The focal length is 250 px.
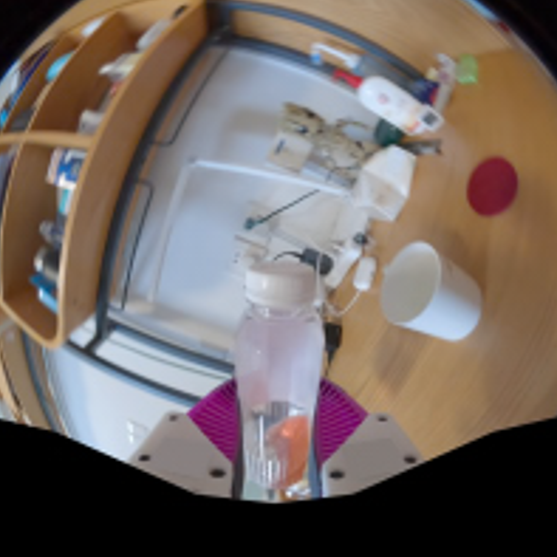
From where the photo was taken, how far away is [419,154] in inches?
13.59

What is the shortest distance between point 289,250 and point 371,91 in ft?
1.316

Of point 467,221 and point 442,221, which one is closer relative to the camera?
point 467,221

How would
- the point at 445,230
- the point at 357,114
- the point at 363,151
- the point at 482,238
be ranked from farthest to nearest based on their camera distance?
1. the point at 357,114
2. the point at 363,151
3. the point at 445,230
4. the point at 482,238

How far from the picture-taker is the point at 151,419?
0.691 metres

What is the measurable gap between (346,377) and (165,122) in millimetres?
682

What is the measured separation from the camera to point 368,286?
0.394 meters

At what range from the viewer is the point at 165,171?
1.681ft

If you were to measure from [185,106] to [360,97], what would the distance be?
41.7cm

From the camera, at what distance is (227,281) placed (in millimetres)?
595

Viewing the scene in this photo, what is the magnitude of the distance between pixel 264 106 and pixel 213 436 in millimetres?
644

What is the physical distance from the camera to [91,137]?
24.8 centimetres

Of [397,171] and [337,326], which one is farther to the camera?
[337,326]

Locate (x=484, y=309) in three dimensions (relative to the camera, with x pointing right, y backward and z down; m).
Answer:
(0.203, -0.175, 0.030)

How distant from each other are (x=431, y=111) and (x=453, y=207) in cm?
19.6

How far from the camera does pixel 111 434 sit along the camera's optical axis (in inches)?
27.71

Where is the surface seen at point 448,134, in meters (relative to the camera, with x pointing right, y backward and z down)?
(0.275, -0.271, -0.233)

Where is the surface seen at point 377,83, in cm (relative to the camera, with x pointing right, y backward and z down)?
(17.2, -29.5, -33.6)

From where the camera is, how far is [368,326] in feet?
1.203

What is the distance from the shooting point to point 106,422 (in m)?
0.685

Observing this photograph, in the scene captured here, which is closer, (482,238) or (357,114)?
(482,238)

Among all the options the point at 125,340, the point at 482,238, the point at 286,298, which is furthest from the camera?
the point at 125,340

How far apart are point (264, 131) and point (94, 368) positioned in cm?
89.3
